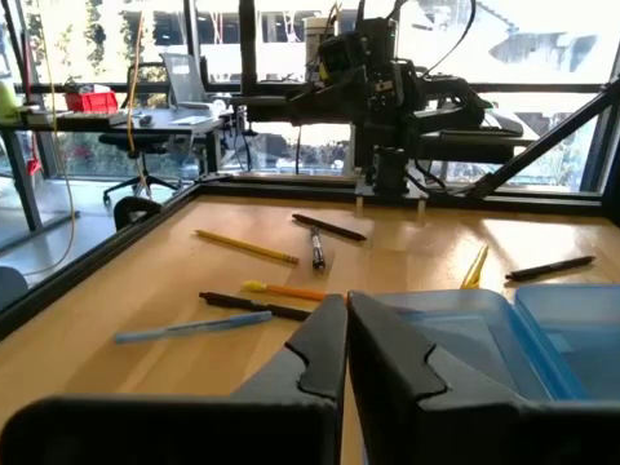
Operator: Which one's nearer, the spot at pixel (x=561, y=282) or the spot at pixel (x=51, y=122)?
Robot: The spot at pixel (x=561, y=282).
Operator: how far between the spot at pixel (x=326, y=249) and the spot at pixel (x=561, y=282)
Round it.
Robot: 29 cm
Operator: Is the spot at pixel (x=326, y=249) out past 40 cm from the camera? Return a boolean.
Robot: true
Operator: I'd like to know which is nearer the camera: the spot at pixel (x=519, y=78) or the spot at pixel (x=149, y=238).
Robot: The spot at pixel (x=149, y=238) is closest.
Operator: Which of these is closer to the viewer: the spot at pixel (x=500, y=253) or the spot at pixel (x=562, y=75)?
Robot: The spot at pixel (x=500, y=253) is the nearer one.
